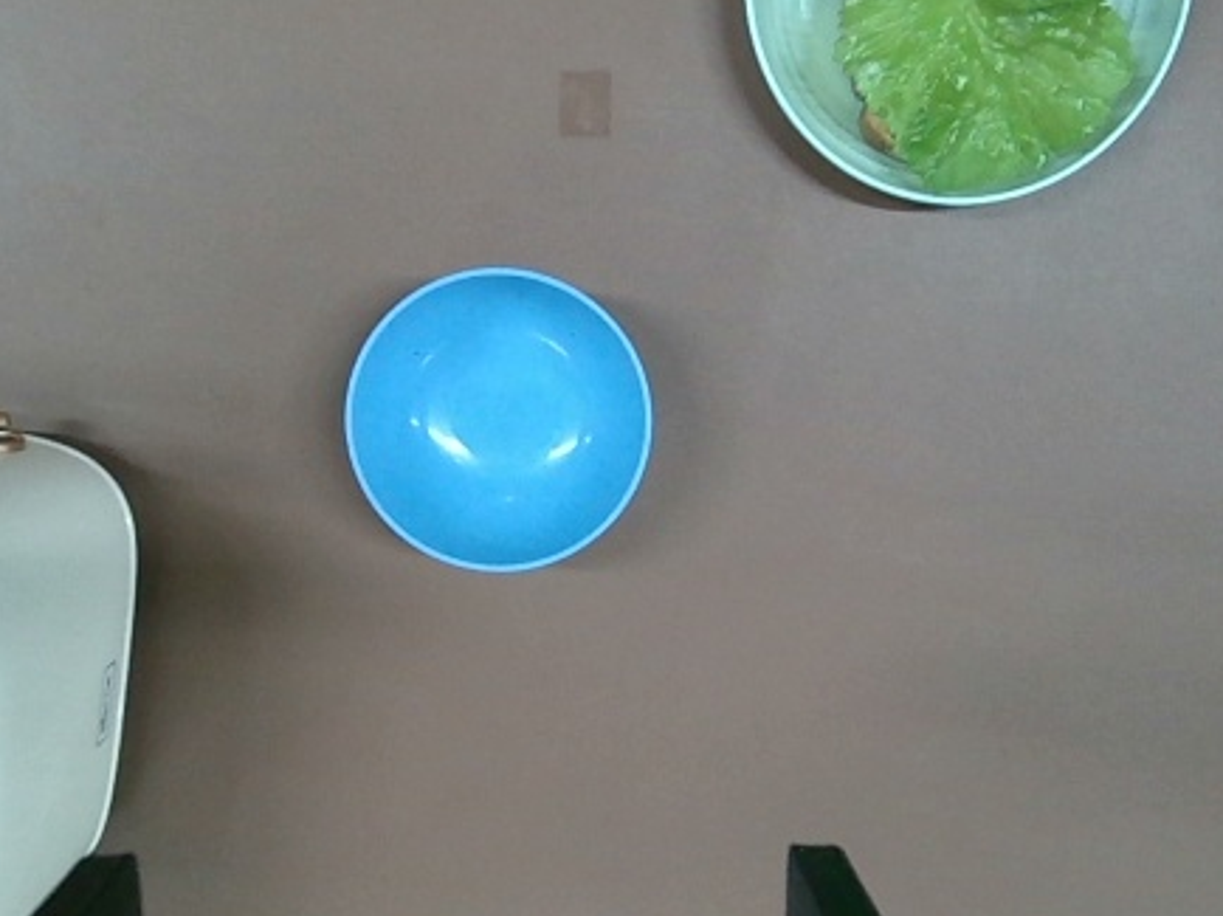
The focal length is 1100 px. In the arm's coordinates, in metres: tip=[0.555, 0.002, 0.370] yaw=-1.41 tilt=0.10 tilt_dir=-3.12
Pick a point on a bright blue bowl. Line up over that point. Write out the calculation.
Bright blue bowl: pixel (503, 415)
Where the gripper would land: (527, 449)
Gap right in the picture ≈ -0.011 m
Gap up in the picture ≈ 0.016 m
Picture right, in the arm's axes = (cos(yaw), sin(yaw)) = (cos(-1.41), sin(-1.41)) = (0.160, -0.987)
Picture up, in the arm's axes = (-sin(yaw), cos(yaw)) = (0.987, 0.160)
Move = gap right × picture right + gap up × picture up = -0.011 × (0.160, -0.987) + 0.016 × (0.987, 0.160) = (0.014, 0.013) m
Target = tip + move = (0.555, 0.002) + (0.014, 0.013) = (0.569, 0.015) m
Distance to move = √(0.014² + 0.013²) = 0.019 m
Lined up before the move (within 0.02 m)? 0.019 < 0.02, so yes
